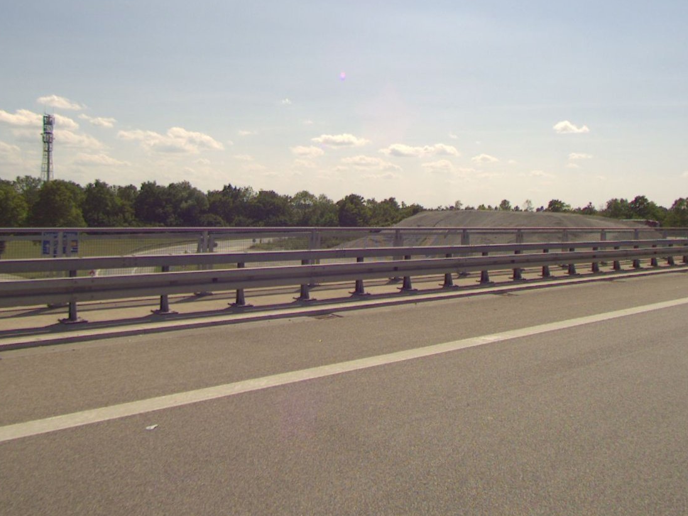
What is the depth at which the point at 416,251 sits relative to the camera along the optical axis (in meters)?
12.6

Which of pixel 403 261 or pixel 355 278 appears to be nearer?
pixel 355 278

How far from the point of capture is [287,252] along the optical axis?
1033 centimetres

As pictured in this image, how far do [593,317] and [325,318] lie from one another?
4161 mm

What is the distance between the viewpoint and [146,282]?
8.45m

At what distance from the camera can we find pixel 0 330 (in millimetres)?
7341

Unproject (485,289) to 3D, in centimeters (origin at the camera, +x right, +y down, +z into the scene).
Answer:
(289, 61, 1318)

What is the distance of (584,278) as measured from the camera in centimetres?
1591

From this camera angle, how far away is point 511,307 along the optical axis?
36.6ft

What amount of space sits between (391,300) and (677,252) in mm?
13880

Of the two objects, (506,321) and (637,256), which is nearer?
(506,321)

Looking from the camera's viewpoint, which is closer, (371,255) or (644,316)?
(644,316)

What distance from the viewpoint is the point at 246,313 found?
30.2ft

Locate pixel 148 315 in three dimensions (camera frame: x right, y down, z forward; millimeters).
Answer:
(-2744, 778, 8613)

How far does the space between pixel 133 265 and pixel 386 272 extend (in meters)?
4.87

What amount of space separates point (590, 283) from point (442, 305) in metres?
6.01

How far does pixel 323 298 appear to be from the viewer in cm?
1088

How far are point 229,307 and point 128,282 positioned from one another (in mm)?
1783

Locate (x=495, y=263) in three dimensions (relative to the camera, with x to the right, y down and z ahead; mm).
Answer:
(3312, 96, 14098)

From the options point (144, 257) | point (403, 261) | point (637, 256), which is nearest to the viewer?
point (144, 257)

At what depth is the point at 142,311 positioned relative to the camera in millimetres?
8874

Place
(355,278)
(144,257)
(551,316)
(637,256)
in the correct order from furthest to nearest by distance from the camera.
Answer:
1. (637,256)
2. (355,278)
3. (551,316)
4. (144,257)

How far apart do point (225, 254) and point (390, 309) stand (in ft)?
9.57
